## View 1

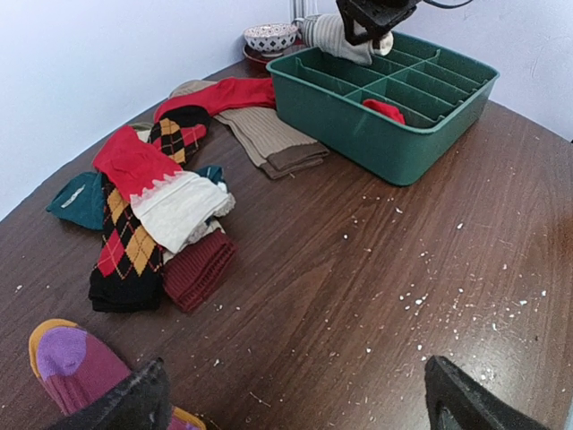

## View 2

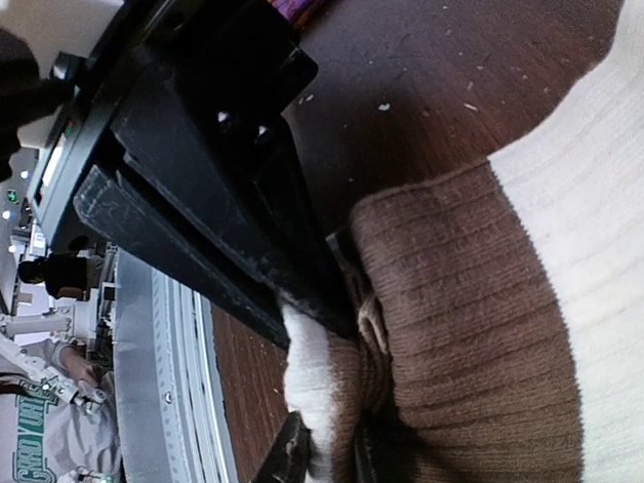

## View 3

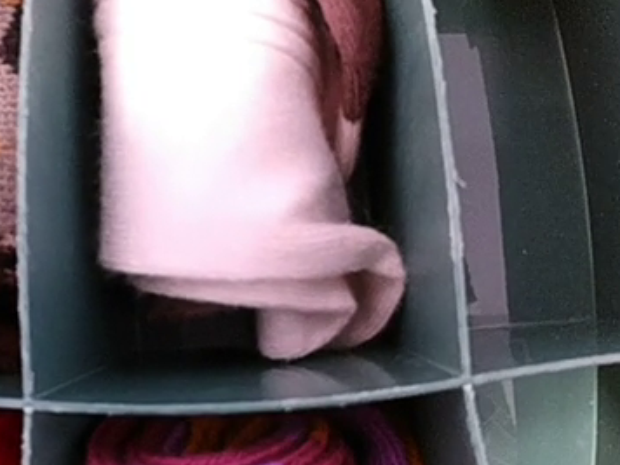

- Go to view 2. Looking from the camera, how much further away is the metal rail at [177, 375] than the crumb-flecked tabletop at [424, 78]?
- around 14 centimeters
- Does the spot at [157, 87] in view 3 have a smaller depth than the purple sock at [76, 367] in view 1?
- yep
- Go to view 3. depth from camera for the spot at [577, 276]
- around 15 centimeters
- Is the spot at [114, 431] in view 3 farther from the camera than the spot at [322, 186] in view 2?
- nope
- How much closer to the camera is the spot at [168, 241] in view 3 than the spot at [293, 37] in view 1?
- 45 centimeters
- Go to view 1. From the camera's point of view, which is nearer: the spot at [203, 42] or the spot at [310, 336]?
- the spot at [310, 336]
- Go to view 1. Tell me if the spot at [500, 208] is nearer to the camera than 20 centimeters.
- nope
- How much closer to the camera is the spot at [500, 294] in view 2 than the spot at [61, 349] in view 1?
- 12 centimeters
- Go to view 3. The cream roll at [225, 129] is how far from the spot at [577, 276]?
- around 11 centimeters
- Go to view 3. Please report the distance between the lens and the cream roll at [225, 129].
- around 9 centimeters
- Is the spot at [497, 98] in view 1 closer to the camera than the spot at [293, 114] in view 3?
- nope
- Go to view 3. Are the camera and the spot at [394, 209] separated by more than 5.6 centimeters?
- yep
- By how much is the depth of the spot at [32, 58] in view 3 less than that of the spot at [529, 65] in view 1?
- 34 centimeters
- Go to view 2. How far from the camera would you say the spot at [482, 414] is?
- around 7 centimeters
